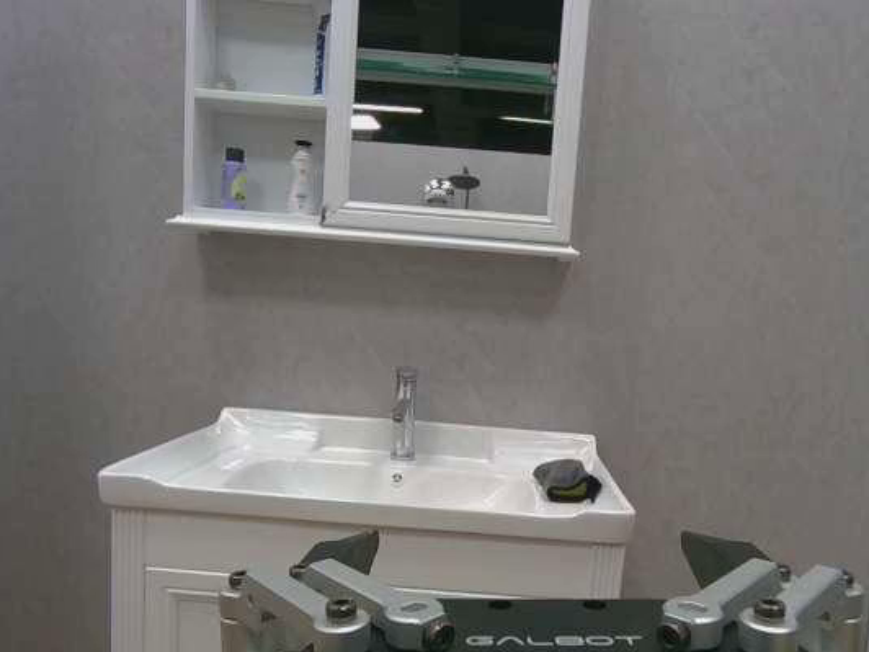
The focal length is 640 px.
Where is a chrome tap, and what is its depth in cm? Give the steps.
Position in the image: (404, 375)
Opposite edges: (401, 460), (405, 367)
Span in the image = sqrt((405 - 401)**2 + (460 - 367)**2) = 93 px
True span ~ 19.5 cm
Distance from the camera = focal length * true span / span in the image = 640 * 19.5 / 93 = 134.2 cm
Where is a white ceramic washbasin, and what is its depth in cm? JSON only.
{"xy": [263, 464], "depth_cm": 122.0}
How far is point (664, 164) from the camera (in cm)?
132.8
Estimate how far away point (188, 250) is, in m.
1.344
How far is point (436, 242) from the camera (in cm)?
123.2
